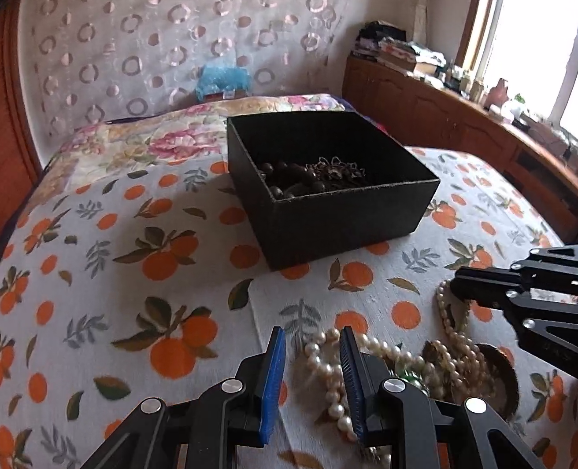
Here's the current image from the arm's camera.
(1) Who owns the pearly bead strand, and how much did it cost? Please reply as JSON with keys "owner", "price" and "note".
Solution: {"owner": null, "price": null, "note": "The photo can't tell us who owns the beads or what they cost."}
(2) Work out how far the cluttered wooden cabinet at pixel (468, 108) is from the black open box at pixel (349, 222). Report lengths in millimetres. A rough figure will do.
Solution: It's about 1410 mm.
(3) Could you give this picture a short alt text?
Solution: Black gripper jaws reach over beaded jewelry on a fruit-patterned cloth in a furnished room.
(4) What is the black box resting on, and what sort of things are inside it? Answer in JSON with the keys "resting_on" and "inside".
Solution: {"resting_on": "a white cloth printed with oranges and leaves", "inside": "dark beads and a tangled chain-like piece"}
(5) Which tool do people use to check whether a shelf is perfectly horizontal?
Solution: A spirit level
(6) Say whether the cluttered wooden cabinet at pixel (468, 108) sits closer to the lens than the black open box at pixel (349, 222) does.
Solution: No
